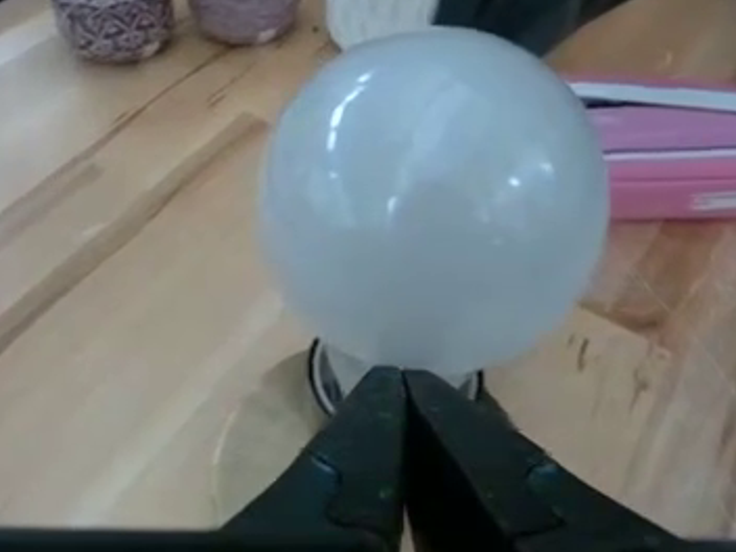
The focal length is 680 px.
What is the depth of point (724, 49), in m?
0.383
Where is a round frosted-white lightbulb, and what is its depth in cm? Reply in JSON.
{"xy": [431, 189], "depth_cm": 10.2}
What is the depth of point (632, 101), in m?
0.301
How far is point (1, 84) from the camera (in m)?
0.347
